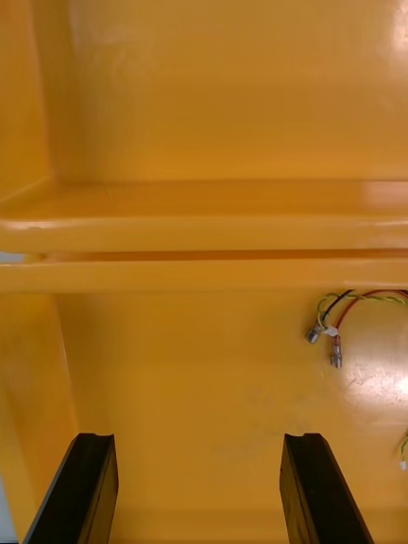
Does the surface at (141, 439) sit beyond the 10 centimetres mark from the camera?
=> Yes
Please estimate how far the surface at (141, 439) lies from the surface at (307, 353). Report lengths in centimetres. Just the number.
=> 13.9
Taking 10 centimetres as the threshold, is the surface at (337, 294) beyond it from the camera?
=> Yes
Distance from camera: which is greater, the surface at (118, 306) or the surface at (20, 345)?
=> surface at (118, 306)
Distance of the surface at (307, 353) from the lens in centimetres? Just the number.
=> 25.2
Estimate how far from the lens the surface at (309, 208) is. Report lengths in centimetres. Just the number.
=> 16.4
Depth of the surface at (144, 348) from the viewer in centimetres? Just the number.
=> 25.0
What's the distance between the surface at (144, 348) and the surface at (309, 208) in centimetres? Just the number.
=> 14.6
